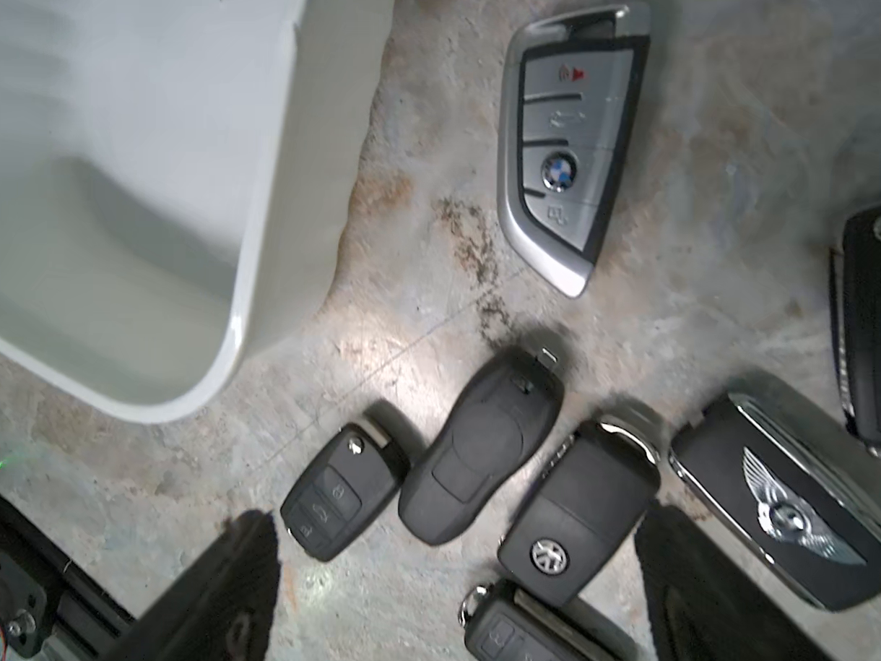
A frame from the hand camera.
In this photo, the way the winged-badge key at (788, 504) must go, left or right, to reach the round-badge flip key at (571, 521) is left.
The horizontal direction the small three-button key at (335, 499) must move in the image to reach the silver key at (571, 146) is right.
The photo shows the winged-badge key at (788, 504), relative to the smooth oval key at (479, 456), on the right.
the on-screen vertical direction for getting the silver key at (571, 146) to the round-badge flip key at (571, 521) is down
